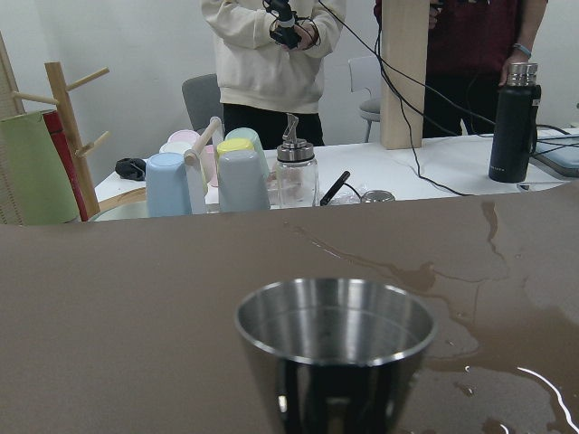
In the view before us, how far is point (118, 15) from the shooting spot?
2.084m

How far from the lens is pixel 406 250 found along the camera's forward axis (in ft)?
1.382

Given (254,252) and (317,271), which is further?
(254,252)

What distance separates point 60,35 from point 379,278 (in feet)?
7.614

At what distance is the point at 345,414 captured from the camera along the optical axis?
18.5cm

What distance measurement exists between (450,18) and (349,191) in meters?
0.848

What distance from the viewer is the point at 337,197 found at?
2.644 ft

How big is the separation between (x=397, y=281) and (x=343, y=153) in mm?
785

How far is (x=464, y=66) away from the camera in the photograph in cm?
138.1

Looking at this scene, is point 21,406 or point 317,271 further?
point 317,271

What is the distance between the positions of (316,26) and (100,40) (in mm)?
1324

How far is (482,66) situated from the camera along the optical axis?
137.7 centimetres

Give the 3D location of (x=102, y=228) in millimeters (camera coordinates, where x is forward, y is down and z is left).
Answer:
(516, 11, 229)

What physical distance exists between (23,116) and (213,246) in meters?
0.310

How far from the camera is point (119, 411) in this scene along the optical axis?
0.261 meters

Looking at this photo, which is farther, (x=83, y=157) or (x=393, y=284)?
(x=83, y=157)

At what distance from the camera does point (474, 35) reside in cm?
134.3

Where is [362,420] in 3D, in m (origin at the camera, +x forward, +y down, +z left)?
(0.188, 0.090, -0.032)

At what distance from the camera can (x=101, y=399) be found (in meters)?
0.272

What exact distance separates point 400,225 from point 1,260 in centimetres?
43.7

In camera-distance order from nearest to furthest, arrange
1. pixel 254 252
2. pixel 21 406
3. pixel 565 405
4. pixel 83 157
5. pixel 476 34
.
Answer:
pixel 565 405 < pixel 21 406 < pixel 254 252 < pixel 83 157 < pixel 476 34

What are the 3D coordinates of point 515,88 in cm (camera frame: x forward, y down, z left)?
(78.4, -24.5, -42.1)

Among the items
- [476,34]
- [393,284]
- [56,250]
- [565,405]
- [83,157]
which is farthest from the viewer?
[476,34]
